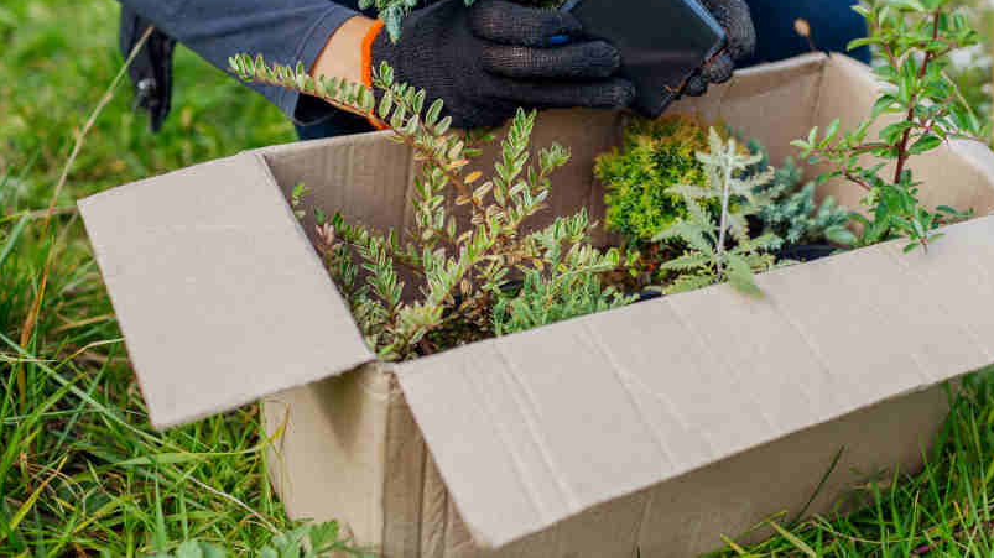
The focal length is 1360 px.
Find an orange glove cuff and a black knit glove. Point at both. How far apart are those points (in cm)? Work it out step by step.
Orange glove cuff: at (367, 64), depth ≈ 97.2 cm
Black knit glove: at (500, 61), depth ≈ 92.5 cm
Offset in the image plane ≈ 10.2 cm
Depth offset = 97.2 − 92.5 = 4.7 cm
Straight-line distance = √(offset in the image plane² + depth offset²) = √(10.2² + 4.7²) = 11.2 cm
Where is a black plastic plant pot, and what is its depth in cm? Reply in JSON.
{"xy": [645, 17], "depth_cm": 96.4}
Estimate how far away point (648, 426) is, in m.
0.755
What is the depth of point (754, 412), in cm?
77.4
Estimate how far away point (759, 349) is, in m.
0.803
